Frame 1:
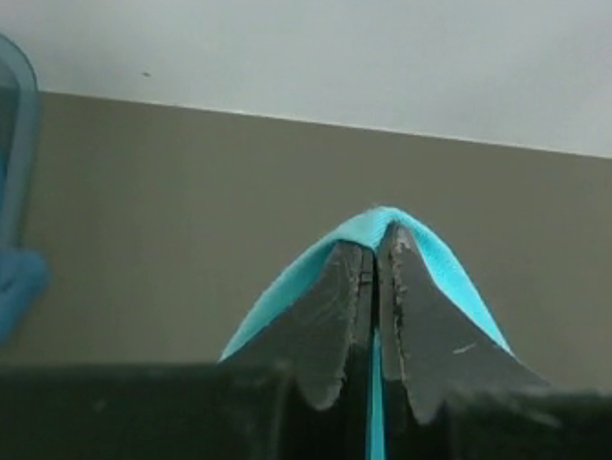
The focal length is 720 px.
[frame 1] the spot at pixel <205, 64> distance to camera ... 0.638 m
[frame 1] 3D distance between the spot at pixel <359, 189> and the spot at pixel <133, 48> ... 0.243 m
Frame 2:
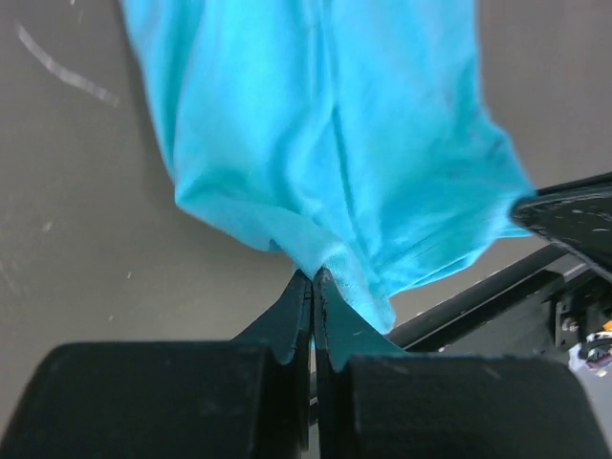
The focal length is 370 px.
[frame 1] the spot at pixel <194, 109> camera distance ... 0.692 m
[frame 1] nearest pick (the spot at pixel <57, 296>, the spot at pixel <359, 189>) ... The spot at pixel <57, 296>
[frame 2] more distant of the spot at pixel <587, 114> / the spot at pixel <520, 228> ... The spot at pixel <587, 114>
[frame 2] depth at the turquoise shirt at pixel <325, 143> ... 0.199 m
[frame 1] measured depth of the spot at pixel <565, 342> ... 0.661 m
